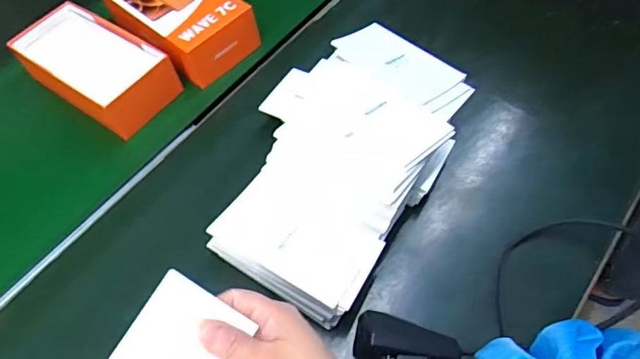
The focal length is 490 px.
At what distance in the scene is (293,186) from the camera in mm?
415

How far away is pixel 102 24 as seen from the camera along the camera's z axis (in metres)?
0.561

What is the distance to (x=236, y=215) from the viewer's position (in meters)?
0.407

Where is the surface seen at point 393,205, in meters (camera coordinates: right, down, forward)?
(0.059, 0.020, 0.392)

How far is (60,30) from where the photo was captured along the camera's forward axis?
560 millimetres

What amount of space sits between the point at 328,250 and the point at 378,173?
7.4cm

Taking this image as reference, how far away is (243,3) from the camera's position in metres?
0.538

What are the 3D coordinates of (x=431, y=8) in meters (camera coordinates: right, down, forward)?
(0.128, -0.197, 0.566)

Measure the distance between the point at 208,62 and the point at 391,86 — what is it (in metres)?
0.205

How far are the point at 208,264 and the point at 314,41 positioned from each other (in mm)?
277

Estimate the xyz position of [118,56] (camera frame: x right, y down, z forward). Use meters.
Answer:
(-0.214, -0.130, 0.523)

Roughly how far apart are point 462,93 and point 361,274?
203mm

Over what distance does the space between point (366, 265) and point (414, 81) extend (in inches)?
7.39

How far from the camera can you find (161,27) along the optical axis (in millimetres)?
532

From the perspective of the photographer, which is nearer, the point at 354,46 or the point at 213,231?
the point at 213,231

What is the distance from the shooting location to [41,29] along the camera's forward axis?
565 mm

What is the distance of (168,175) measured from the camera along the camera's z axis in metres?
0.484

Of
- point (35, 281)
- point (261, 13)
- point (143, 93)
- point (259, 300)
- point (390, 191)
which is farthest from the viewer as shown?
point (261, 13)

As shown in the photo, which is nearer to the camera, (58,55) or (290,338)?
(290,338)

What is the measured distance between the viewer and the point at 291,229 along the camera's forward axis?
39.8cm

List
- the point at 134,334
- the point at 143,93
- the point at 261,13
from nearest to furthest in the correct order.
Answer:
the point at 134,334
the point at 143,93
the point at 261,13

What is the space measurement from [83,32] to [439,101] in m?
0.399

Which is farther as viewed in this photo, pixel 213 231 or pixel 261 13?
pixel 261 13
